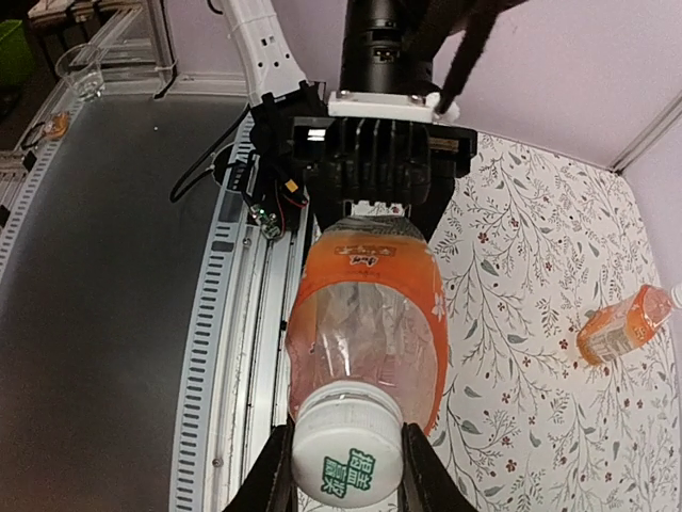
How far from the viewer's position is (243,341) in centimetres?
40.6

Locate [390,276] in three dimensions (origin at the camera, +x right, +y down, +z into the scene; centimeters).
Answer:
(1.7, 0.8, 12.9)

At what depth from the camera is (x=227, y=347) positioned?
0.400 meters

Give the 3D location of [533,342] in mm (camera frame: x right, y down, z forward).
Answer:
(271, 126, 459)

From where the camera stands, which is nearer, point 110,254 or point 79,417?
point 79,417

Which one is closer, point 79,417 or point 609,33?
point 79,417

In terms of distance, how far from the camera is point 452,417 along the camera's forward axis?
0.401 m

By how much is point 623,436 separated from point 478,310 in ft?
1.134

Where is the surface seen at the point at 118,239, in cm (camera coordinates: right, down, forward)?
(-30.6, -2.0, 43.3)

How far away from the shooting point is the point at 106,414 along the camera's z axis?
0.339 meters

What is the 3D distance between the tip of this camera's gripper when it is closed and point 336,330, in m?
0.036

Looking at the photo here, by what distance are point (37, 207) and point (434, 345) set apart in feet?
1.996

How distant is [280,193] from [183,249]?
0.491ft

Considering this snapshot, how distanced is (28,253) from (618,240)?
1027 millimetres

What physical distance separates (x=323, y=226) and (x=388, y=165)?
94 mm

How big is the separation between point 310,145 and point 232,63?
51.1cm

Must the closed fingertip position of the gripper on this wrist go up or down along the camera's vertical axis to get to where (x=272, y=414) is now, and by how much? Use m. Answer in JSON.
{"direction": "down", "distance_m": 0.128}

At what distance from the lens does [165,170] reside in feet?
1.609

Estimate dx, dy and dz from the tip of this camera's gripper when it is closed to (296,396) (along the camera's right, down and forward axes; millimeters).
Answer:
(-16, -6, 17)

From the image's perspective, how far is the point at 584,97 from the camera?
1.854ft

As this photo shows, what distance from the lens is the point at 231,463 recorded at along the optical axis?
34.4cm

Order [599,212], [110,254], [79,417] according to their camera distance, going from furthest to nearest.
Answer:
[599,212]
[110,254]
[79,417]

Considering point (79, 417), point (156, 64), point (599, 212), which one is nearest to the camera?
point (79, 417)

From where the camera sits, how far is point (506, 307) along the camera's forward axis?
0.476 m

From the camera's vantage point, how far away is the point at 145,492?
30.9 centimetres

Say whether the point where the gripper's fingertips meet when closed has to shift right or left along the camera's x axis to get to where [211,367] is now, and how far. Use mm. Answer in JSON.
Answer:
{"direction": "left", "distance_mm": 153}
